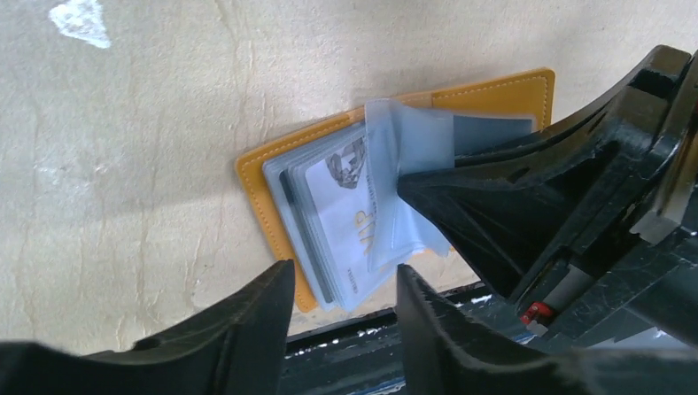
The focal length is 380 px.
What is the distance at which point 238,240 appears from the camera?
195 millimetres

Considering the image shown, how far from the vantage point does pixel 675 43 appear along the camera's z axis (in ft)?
0.777

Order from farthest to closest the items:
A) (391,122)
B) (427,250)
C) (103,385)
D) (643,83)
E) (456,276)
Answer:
(456,276), (427,250), (391,122), (643,83), (103,385)

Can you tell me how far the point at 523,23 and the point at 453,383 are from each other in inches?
7.71

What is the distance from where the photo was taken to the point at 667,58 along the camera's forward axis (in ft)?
0.367

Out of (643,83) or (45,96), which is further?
(45,96)

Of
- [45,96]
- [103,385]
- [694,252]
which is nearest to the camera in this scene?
[103,385]

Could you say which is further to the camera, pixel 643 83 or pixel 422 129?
pixel 422 129

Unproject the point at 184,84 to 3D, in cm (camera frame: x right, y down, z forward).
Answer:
(-6.6, -4.5, 15.6)

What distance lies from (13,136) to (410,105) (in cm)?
15.9

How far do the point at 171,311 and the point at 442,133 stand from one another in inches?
6.48

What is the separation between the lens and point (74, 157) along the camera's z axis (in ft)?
0.505

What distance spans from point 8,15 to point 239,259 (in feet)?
0.418

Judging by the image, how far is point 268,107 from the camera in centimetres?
17.1

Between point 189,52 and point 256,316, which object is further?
point 189,52

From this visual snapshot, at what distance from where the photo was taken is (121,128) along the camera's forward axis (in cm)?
15.5

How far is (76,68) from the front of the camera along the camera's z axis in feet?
0.465

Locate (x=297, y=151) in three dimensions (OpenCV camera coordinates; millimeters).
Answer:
(-24, -21, 176)

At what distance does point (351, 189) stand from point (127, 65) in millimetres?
103

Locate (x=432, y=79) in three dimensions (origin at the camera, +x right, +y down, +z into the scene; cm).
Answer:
(4.2, -5.9, 19.1)

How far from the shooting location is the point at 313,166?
0.561ft

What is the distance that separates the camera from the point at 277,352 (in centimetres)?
11.6

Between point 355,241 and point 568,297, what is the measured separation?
0.328 feet
